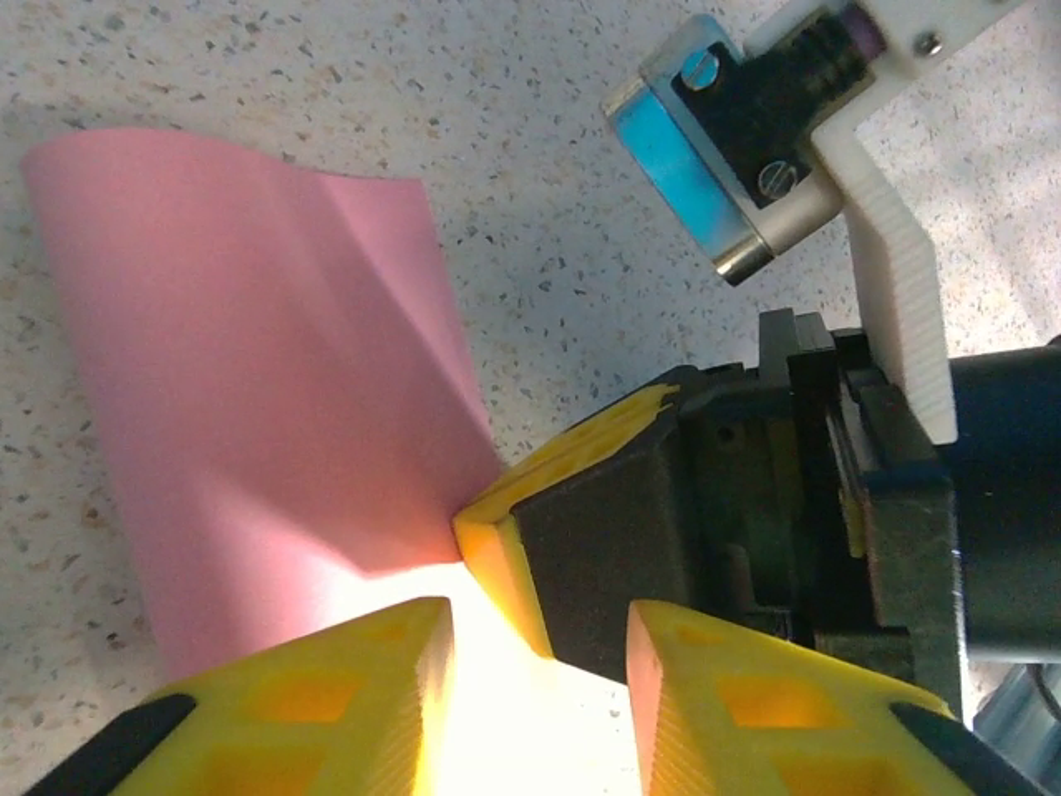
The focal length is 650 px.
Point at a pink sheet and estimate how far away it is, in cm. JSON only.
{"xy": [262, 322], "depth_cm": 14.8}
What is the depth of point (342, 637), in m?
0.077
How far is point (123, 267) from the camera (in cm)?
13.5
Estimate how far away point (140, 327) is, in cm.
13.6
